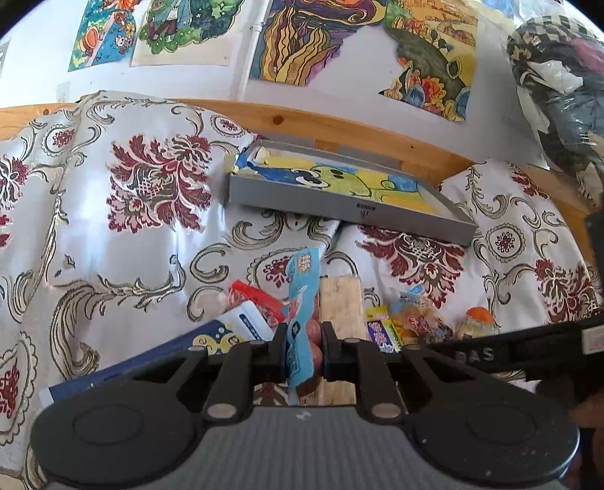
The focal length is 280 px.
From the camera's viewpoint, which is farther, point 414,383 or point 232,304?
point 232,304

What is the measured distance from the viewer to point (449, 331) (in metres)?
0.26

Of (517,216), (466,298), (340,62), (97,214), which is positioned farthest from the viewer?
(340,62)

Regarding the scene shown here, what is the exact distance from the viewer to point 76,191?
0.643ft

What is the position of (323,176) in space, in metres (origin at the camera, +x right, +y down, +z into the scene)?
(0.034, -0.154, 0.492)

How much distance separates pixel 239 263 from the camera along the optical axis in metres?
0.28

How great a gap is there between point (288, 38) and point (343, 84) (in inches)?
6.62

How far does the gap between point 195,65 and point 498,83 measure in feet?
2.57

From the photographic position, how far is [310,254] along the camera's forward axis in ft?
0.51

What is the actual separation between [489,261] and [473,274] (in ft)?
0.15

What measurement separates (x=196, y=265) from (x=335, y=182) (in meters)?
0.30

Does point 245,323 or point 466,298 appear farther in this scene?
point 466,298

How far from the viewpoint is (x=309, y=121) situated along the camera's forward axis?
507 millimetres

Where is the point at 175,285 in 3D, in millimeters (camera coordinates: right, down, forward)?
(-118, 22, 235)

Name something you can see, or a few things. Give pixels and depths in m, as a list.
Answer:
- grey tray (350, 205): 0.332 m
- sausage pack (301, 323): 0.119 m

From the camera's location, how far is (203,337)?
172 mm

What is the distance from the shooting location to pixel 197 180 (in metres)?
0.32

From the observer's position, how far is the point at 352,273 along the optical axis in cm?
28.5
